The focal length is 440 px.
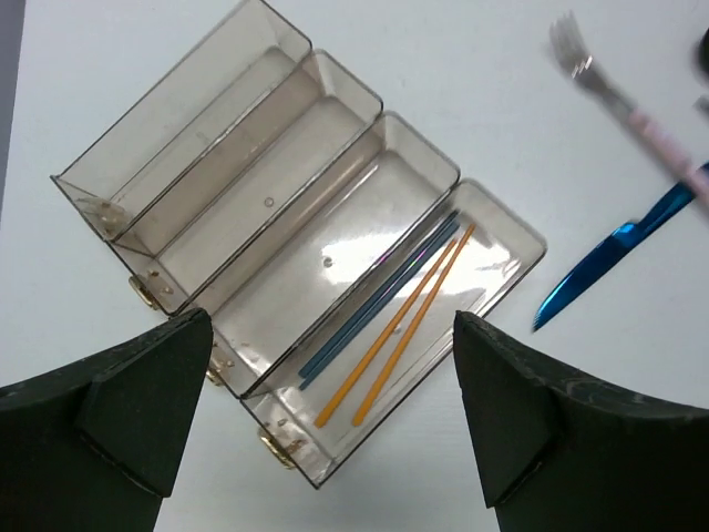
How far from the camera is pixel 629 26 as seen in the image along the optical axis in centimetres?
37.8

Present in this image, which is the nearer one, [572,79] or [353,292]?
[353,292]

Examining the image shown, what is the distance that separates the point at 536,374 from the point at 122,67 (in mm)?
491

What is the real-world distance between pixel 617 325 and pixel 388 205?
205 millimetres

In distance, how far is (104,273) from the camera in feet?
1.304

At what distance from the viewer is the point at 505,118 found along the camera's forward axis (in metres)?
0.377

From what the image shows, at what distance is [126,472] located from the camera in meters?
0.094

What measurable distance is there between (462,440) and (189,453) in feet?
0.730

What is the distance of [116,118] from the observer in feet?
1.394

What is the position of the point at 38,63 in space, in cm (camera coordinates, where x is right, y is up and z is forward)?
(-32.0, 21.5, 44.7)

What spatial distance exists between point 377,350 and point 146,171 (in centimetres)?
27.2

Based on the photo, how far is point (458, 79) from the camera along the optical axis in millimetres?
389

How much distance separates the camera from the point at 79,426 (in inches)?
3.07

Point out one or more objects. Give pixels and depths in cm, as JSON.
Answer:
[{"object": "tray", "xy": [366, 93], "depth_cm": 33.6}]

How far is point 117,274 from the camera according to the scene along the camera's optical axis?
39.6 centimetres

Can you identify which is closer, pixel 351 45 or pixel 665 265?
pixel 665 265

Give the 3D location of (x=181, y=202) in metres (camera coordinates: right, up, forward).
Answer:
(-0.137, 0.056, 0.360)

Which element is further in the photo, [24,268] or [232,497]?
[24,268]
